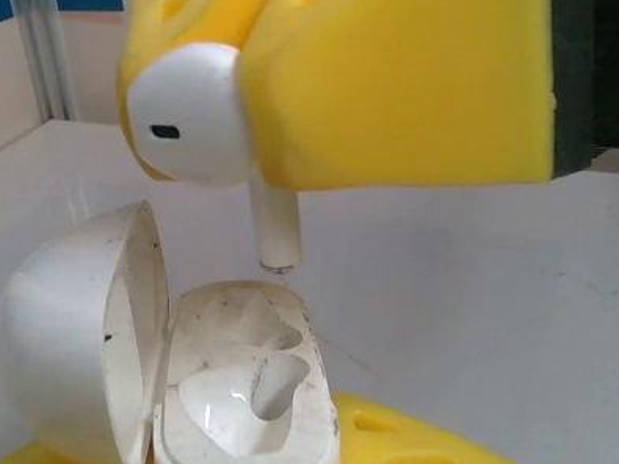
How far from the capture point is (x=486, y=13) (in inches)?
2.45

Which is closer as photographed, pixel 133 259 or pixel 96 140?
pixel 133 259

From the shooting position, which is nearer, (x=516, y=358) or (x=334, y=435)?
(x=334, y=435)

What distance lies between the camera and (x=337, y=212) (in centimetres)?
55.0

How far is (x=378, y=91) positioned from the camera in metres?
0.062

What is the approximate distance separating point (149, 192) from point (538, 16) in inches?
21.86

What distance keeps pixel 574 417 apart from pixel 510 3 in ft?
1.130

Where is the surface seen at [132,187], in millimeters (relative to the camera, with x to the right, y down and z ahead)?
(-177, -45, 600)

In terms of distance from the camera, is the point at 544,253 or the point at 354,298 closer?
the point at 354,298

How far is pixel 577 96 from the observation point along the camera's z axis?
8.1cm

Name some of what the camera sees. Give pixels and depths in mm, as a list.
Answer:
- white glossy plastic charging case (245,453): 64 mm

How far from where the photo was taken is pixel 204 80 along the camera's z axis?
0.060m

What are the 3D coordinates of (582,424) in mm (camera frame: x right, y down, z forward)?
(146, 103, 355)

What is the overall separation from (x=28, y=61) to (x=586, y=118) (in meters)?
0.804

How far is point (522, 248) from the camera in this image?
19.66 inches

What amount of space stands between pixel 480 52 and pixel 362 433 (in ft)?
0.149

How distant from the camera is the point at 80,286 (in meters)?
0.063

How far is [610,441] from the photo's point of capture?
34.6cm
